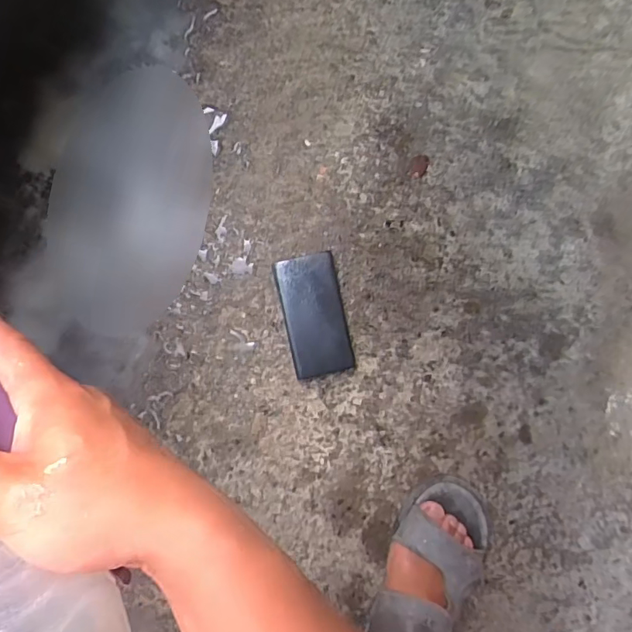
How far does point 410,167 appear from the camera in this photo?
0.543 meters

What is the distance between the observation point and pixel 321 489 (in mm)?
550

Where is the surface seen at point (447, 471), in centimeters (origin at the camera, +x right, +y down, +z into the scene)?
(15.0, 17.8, 55.4)

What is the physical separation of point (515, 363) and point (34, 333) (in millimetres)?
539

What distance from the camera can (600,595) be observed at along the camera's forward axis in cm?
56.7

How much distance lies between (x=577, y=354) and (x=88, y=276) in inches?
22.04

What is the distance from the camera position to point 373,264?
1.789 feet

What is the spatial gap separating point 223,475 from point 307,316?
0.206 meters

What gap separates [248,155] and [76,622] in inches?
18.03

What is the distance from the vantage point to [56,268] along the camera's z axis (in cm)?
53.9

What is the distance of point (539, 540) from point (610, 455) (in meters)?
0.129

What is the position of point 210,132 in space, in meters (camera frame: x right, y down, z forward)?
(-0.117, -0.204, 0.536)

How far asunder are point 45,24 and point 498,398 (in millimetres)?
645

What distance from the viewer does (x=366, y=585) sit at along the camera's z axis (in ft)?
1.819

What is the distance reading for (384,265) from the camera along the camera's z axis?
1.791 feet

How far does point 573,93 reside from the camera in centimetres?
54.7

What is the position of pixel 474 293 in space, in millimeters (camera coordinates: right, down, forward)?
(180, -26, 549)

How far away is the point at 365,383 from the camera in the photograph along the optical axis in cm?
54.9
